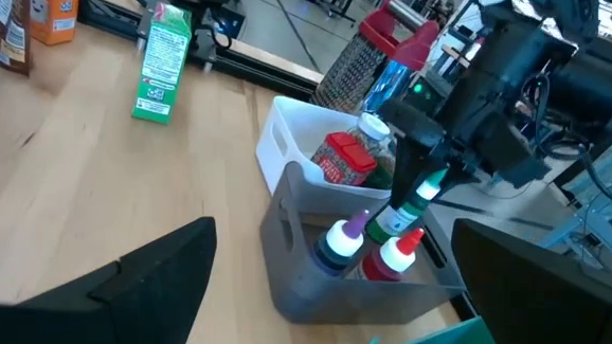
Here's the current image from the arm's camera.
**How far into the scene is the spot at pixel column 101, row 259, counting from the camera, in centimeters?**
26.7 cm

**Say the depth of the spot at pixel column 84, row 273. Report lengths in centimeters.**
25.4 cm

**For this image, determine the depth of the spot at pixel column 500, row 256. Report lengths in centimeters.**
8.4 cm

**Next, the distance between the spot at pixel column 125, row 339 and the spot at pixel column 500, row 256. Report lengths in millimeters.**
85 mm

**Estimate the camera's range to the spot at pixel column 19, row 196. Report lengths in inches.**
10.8 in

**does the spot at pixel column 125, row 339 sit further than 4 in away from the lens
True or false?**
false

